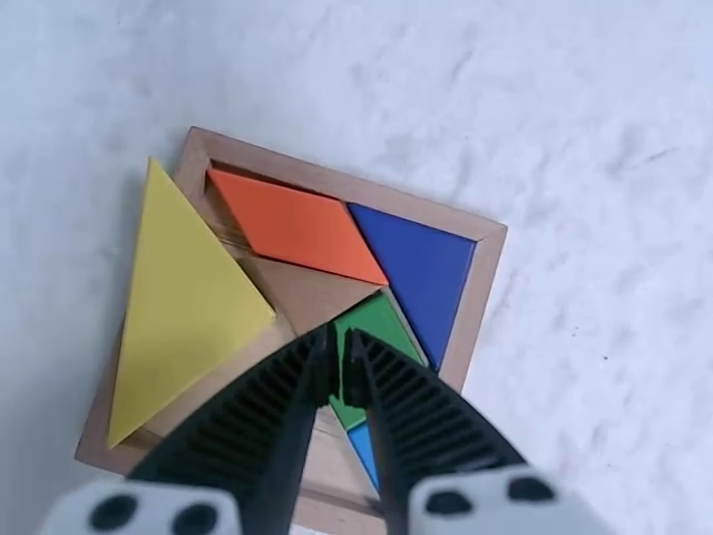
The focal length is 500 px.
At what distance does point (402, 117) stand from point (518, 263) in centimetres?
7.1

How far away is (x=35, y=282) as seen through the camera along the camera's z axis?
18.6 cm

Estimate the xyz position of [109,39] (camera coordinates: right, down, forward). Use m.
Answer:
(-0.094, -0.086, 0.198)

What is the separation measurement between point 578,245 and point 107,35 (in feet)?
0.66

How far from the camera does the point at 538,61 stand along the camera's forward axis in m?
0.20

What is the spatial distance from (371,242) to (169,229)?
0.232 feet

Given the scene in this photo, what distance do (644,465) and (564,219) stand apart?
9.7cm

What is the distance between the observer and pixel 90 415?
17.7 cm

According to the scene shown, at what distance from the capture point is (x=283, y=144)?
19.3 cm

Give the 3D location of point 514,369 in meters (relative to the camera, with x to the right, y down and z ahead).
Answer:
(0.061, 0.041, 0.190)

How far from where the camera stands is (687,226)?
0.20 meters

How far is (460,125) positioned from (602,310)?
0.09 metres

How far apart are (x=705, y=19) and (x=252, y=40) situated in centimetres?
18.2

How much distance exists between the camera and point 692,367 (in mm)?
193

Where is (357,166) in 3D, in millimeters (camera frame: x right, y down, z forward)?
(3, -36, 193)

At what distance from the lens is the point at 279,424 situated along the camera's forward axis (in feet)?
0.32

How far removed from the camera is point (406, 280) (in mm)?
185

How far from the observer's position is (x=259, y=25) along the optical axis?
0.642ft
